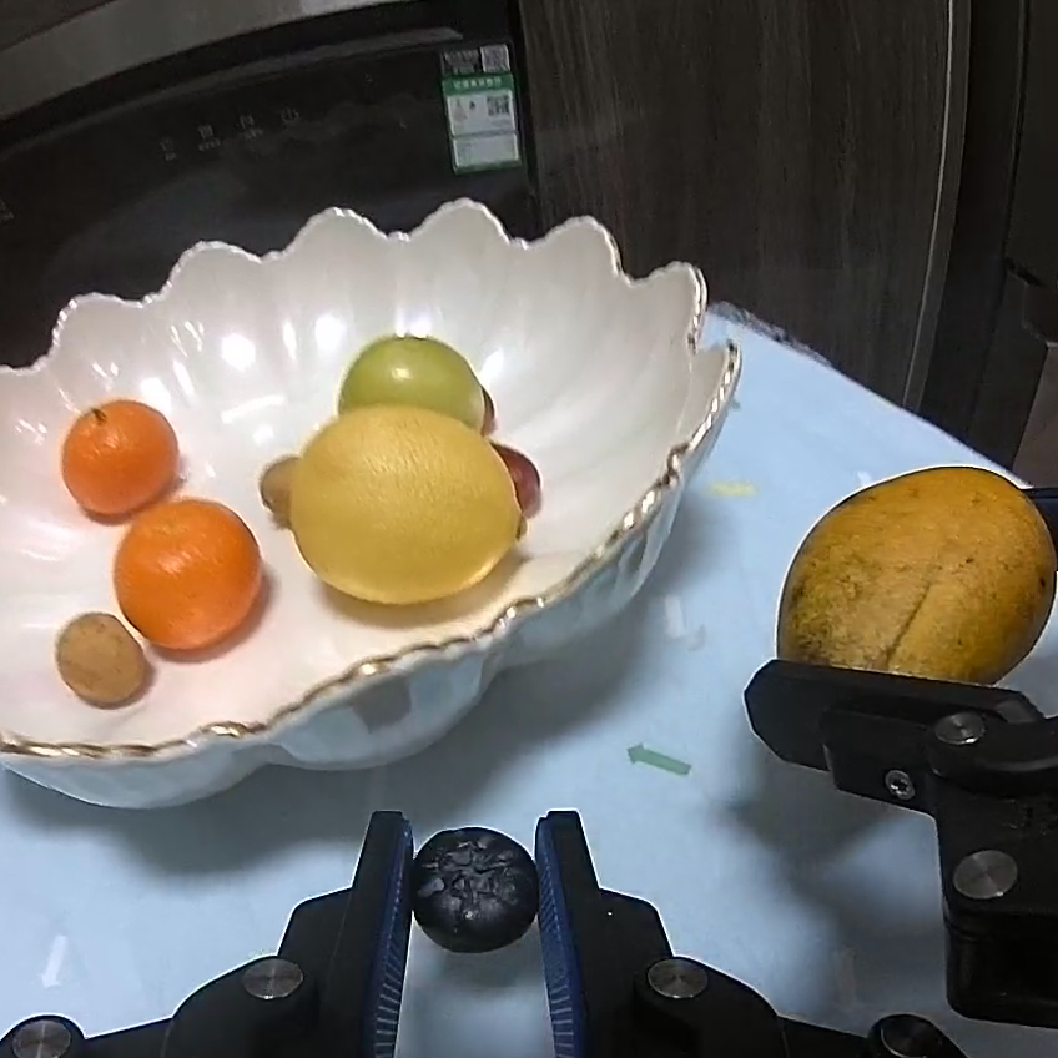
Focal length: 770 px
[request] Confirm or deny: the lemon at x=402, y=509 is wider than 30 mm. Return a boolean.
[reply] True
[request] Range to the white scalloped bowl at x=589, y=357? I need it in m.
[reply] About 0.262 m
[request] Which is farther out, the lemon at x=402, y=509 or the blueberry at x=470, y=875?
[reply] The lemon
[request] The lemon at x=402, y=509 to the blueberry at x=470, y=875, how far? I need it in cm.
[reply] About 10.3 cm
